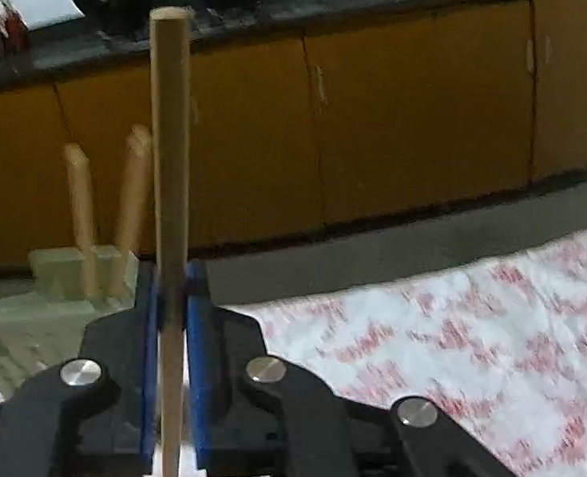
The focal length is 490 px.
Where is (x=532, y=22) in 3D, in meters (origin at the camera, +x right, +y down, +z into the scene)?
(0.839, -0.653, 1.389)

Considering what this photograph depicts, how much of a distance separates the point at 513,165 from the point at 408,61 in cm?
58.0

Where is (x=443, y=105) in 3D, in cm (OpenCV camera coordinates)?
(50.0, -40.2, 149.9)

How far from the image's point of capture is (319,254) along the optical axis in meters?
1.67

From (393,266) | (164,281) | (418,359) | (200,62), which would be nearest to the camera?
(164,281)

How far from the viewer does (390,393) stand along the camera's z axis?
1.260 ft

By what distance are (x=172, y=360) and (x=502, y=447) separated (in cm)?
30.5

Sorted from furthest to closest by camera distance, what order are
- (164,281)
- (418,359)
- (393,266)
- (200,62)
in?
(393,266)
(200,62)
(418,359)
(164,281)

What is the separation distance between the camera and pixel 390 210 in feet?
5.52

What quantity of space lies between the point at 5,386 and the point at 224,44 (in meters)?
1.20

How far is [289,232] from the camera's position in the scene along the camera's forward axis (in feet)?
5.52

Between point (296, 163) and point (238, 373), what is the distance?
148.0 cm

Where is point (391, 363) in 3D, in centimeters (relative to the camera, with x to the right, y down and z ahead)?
(8.8, 10.8, 41.2)

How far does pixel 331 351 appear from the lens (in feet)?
1.42

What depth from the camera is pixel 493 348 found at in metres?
0.41

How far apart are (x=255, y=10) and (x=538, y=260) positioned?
1.26 metres

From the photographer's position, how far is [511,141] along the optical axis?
1.60 metres

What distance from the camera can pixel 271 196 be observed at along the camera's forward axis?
159.5cm

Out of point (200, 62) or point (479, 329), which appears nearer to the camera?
point (479, 329)

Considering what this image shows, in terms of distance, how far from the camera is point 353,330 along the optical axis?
45.3cm

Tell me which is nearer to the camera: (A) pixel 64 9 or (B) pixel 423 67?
(B) pixel 423 67

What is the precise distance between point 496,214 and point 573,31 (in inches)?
27.83
